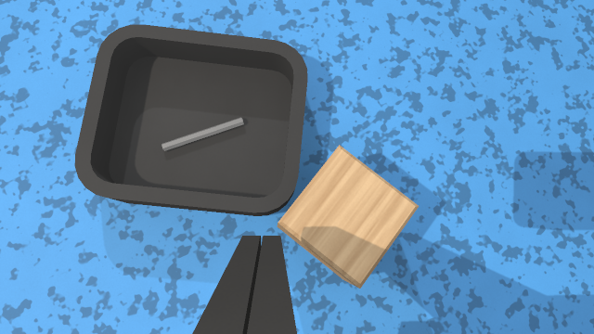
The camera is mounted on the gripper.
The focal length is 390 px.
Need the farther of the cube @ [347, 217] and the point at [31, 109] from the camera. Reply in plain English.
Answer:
The point at [31, 109], by depth.
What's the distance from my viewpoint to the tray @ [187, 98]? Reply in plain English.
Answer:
It's about 0.207 m away.
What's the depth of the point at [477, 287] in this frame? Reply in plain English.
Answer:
Around 0.199 m.
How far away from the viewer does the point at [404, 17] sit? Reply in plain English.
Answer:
Its depth is about 0.227 m.
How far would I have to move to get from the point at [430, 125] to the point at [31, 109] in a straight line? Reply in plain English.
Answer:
Just about 0.215 m.
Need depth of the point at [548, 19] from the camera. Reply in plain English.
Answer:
It's about 0.233 m away.
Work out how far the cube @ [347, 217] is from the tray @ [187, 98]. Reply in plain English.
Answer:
About 0.109 m apart.
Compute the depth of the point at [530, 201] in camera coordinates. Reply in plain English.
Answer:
About 0.210 m.
